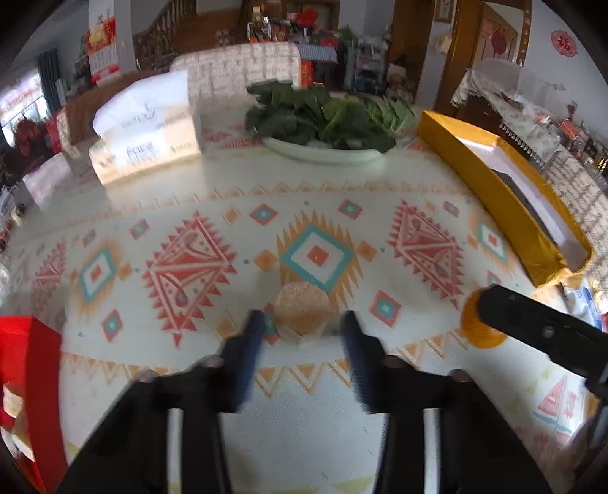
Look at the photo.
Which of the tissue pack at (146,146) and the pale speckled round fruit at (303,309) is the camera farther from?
tissue pack

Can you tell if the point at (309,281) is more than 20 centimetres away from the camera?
no

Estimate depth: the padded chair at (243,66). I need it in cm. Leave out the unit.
51.9

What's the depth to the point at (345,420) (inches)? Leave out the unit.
3.9

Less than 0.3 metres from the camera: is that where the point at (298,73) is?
no

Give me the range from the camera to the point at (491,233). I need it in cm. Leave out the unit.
18.9

